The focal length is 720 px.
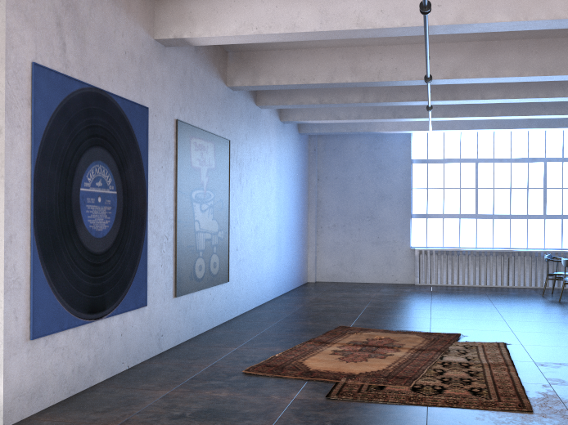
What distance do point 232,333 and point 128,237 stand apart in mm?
2868

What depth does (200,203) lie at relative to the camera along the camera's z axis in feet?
30.9

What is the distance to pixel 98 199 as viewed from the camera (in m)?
6.57

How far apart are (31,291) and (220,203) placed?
16.5ft

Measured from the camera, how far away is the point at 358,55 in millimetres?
10282

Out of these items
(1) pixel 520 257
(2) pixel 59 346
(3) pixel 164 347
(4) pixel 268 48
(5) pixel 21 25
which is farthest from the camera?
(1) pixel 520 257

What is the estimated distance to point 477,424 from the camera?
5.37m

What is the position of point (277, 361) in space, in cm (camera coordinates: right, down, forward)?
(-7, 156, 755)

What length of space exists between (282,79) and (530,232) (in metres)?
8.96

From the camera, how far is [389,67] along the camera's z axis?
10.2m

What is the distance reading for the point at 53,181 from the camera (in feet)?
19.0

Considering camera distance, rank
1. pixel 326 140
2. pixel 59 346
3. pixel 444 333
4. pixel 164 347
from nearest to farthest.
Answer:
pixel 59 346 < pixel 164 347 < pixel 444 333 < pixel 326 140

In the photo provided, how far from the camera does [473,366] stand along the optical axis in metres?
7.43

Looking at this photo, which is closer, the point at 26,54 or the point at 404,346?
the point at 26,54

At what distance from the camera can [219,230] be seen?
33.8 ft

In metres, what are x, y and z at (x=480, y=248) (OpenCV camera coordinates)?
(4.61, 0.86, 17.10)

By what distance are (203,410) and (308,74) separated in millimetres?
6001

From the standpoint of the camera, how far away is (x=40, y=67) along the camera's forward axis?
220 inches

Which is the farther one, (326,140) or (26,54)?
(326,140)

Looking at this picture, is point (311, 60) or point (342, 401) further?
point (311, 60)

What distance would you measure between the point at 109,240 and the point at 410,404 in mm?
3104

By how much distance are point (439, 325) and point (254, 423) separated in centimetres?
569

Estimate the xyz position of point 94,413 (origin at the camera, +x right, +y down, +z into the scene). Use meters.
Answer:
(-1.46, 1.56, 5.55)
